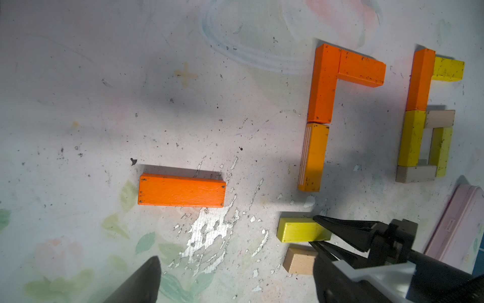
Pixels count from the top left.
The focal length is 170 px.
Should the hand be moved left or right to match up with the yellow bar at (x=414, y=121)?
Right
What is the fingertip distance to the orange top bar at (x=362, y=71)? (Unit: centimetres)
27.8 cm
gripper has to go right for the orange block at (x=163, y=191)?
No
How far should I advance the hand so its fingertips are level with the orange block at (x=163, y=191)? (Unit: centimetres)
8.2 cm
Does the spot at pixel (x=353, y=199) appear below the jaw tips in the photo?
No
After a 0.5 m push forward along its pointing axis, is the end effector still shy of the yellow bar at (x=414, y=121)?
No
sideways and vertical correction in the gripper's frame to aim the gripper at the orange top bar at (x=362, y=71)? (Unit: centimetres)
Right: 17.3 cm and up: 8.7 cm
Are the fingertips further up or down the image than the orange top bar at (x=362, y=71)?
Down
